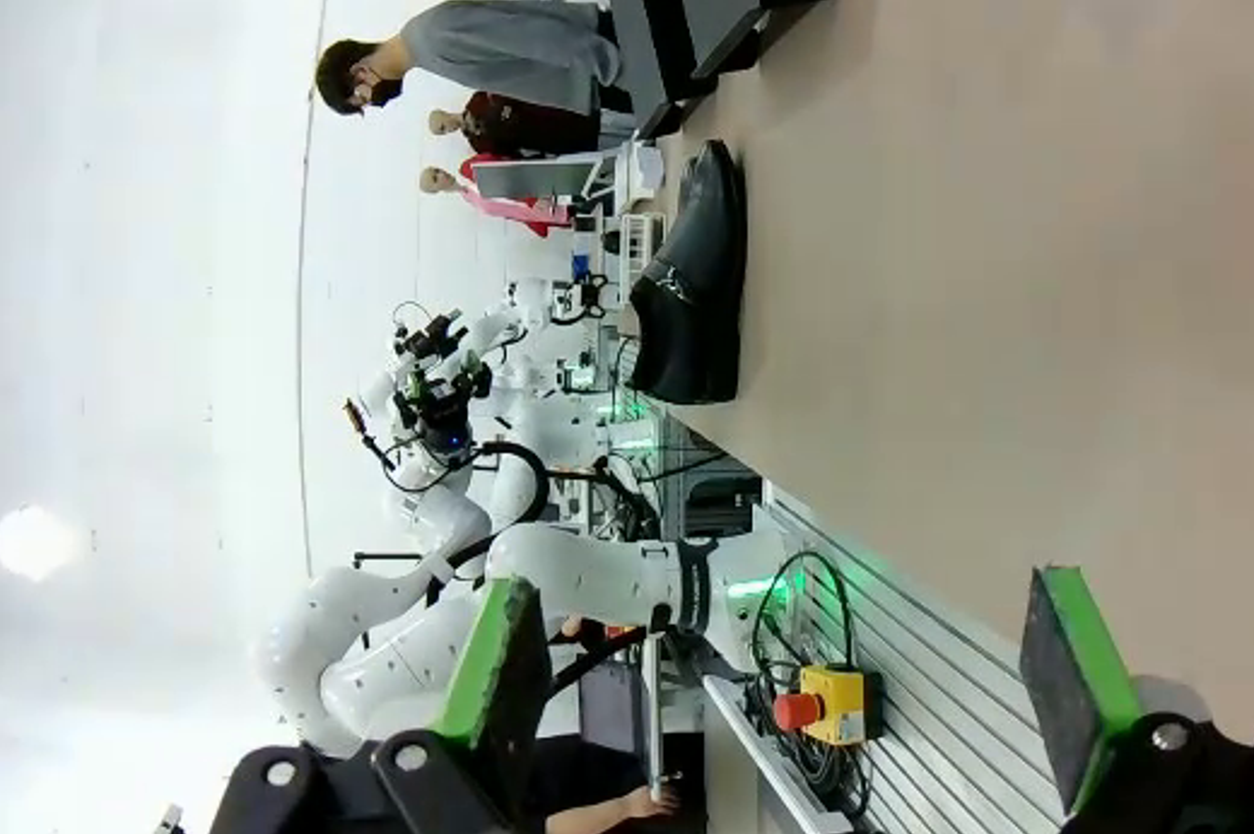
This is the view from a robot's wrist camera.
**Question:** Width of the loose shoes please. [mm] Tell me briefly.
**Answer:** The real-world width of the loose shoes is close to 98 millimetres.

**Question:** Quick one: depth of the loose shoes? [mm] Tell me briefly.
**Answer:** From the viewpoint of this photo, the loose shoes is 859 millimetres away.

**Question:** how long the loose shoes is? [mm] Tell me briefly.
**Answer:** Taking its longest dimension, the loose shoes measures about 263 millimetres.

